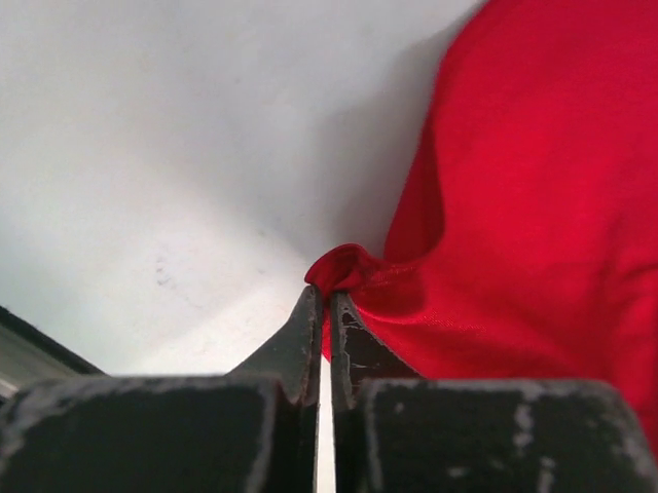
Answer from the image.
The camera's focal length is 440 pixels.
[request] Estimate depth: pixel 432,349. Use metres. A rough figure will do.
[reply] It's about 0.18 m away.
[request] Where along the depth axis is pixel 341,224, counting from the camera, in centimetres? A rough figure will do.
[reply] I'd estimate 16 cm.
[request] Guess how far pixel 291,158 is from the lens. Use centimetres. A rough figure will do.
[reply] Roughly 14 cm from the viewpoint.
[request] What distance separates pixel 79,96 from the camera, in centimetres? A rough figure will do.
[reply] About 12 cm from the camera.
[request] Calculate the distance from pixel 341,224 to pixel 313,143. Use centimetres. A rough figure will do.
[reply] roughly 3 cm
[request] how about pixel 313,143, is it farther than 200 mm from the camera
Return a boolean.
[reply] False
